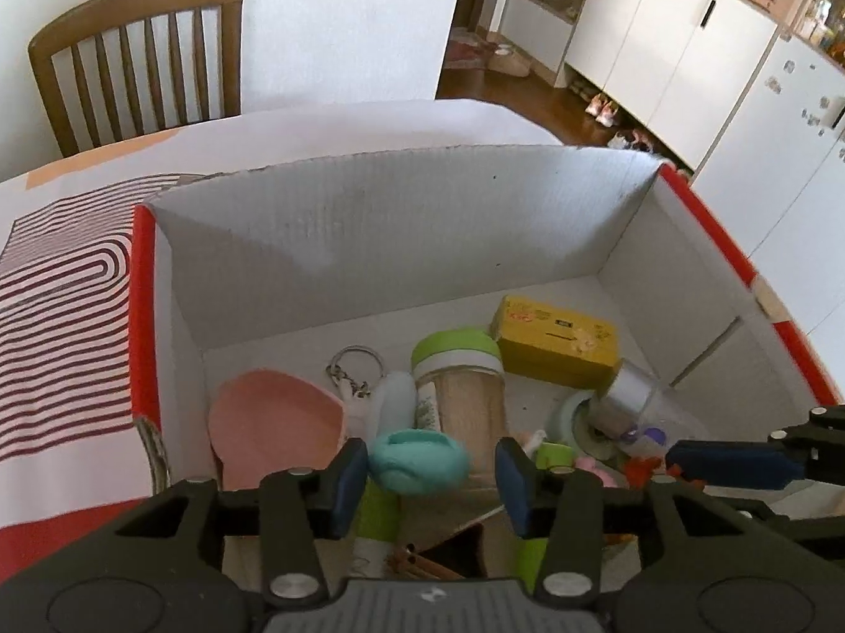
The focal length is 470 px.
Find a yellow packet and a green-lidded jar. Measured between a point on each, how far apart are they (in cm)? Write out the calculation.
Yellow packet: at (555, 344), depth ~ 24.6 cm
Green-lidded jar: at (465, 384), depth ~ 21.1 cm
Gap across the image ~ 5.4 cm
Depth gap = 24.6 - 21.1 = 3.5 cm
Straight-line distance = sqrt(gap across the image**2 + depth gap**2) = sqrt(5.4**2 + 3.5**2) = 6.4 cm
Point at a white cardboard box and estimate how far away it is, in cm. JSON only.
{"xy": [412, 247], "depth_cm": 24.0}
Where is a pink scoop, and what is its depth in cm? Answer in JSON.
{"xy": [275, 421], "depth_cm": 19.8}
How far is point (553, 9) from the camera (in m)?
2.043
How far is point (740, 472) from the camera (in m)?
0.138
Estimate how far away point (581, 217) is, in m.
0.268
